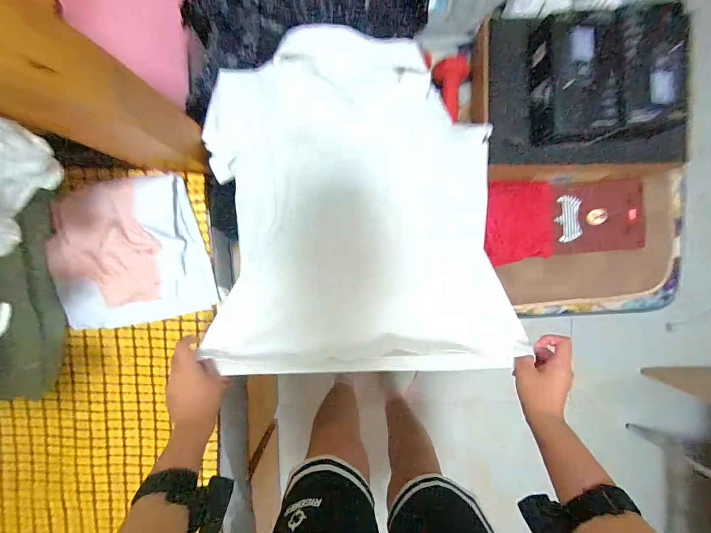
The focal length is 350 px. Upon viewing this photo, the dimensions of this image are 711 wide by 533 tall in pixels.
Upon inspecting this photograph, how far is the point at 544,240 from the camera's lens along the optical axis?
658mm

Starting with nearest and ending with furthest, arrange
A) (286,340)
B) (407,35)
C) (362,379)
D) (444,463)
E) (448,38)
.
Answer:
(286,340) < (407,35) < (448,38) < (444,463) < (362,379)

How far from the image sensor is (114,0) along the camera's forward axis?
65.8 cm

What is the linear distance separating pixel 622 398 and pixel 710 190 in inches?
28.86

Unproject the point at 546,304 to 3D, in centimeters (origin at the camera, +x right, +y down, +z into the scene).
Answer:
(39.4, 7.9, 71.5)

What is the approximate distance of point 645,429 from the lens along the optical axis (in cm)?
108.3

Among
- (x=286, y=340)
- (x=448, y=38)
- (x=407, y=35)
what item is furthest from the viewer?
(x=448, y=38)

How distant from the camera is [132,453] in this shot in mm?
699

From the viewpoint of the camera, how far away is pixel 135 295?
64.5 cm

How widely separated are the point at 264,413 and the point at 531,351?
688 millimetres

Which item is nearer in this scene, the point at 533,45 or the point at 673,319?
the point at 533,45

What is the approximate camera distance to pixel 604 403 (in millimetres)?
1194

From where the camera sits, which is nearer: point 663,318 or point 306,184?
point 306,184

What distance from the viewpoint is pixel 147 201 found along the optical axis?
0.592 meters

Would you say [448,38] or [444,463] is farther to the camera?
[444,463]

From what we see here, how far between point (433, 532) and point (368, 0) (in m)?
0.828

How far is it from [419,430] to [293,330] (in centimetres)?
46.6

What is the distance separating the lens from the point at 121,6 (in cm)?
66.7

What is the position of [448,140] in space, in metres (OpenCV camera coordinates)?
(0.165, -0.223, 0.610)

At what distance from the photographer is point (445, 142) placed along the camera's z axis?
61.0 centimetres

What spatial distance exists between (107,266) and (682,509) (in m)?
1.592

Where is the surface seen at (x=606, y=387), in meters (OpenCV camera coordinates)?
(0.864, 0.417, 1.193)

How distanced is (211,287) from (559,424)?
0.596 metres
